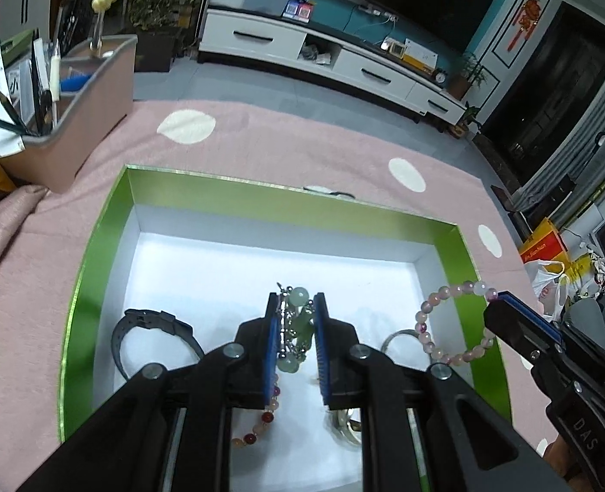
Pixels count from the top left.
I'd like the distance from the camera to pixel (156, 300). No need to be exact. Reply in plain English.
From the lens, pixel (156, 300) is about 16cm away.
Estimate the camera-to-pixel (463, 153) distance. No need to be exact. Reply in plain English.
The depth of pixel (463, 153) is 191cm.
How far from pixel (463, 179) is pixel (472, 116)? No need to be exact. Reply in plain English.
The real-world distance between pixel (472, 116) and pixel (463, 179) is approximately 224cm.
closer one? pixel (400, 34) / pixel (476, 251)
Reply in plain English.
Pixel (400, 34) and pixel (476, 251) differ in depth, and the closer of them is pixel (476, 251).
